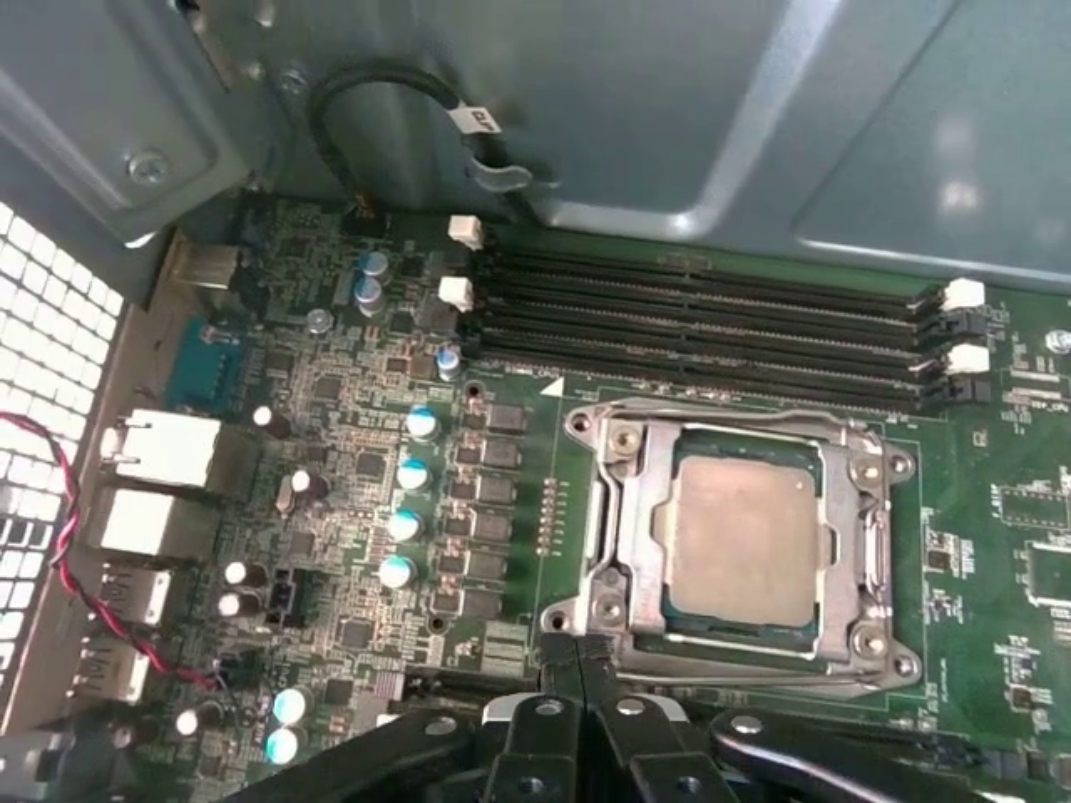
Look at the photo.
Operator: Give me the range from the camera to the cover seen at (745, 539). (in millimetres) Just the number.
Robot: 178
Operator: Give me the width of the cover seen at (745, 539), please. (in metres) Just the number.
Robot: 0.041
